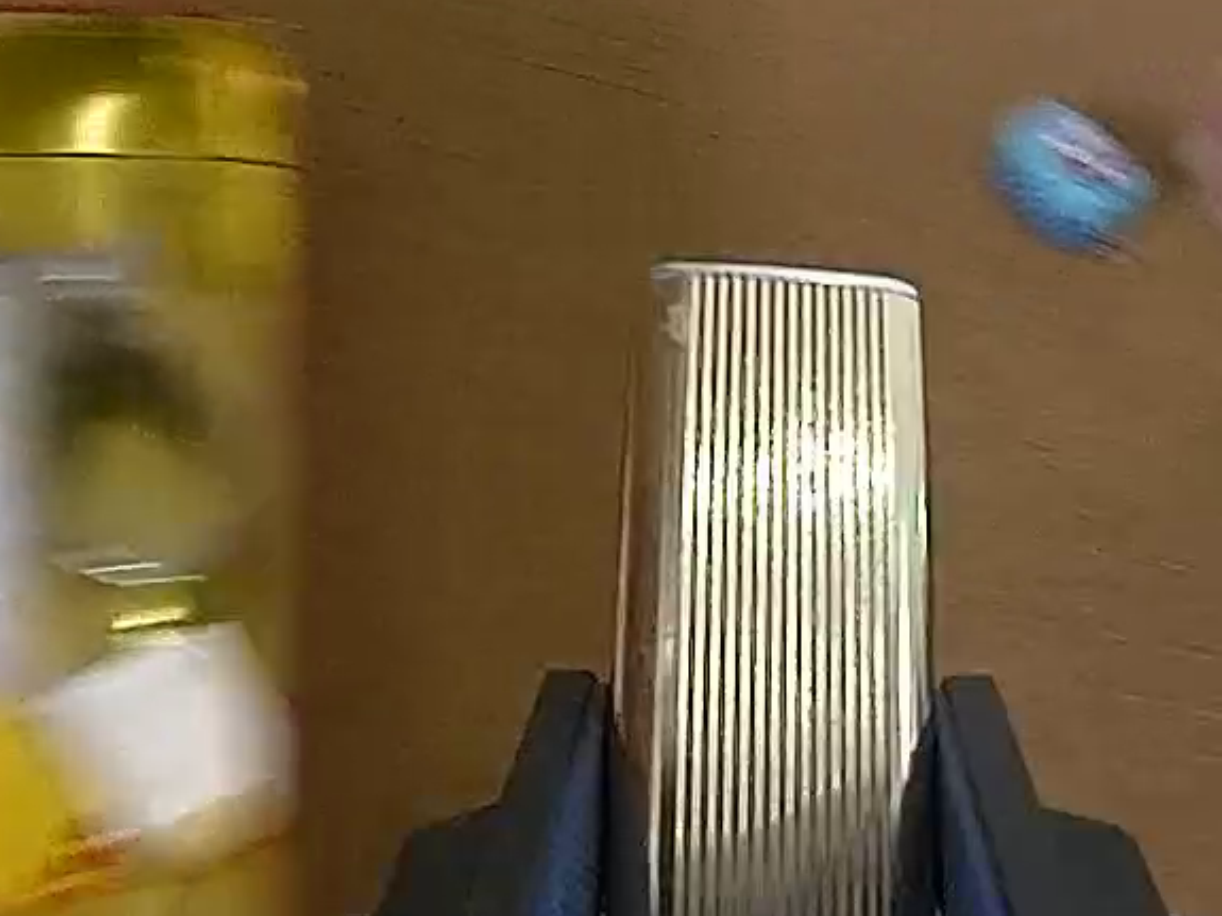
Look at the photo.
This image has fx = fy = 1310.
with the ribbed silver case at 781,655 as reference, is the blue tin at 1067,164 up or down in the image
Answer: up
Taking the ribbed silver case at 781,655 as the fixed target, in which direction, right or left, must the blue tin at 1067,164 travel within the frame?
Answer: left
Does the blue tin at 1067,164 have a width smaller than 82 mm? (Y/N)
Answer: Y
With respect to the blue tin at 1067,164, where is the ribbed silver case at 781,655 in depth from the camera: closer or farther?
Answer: closer
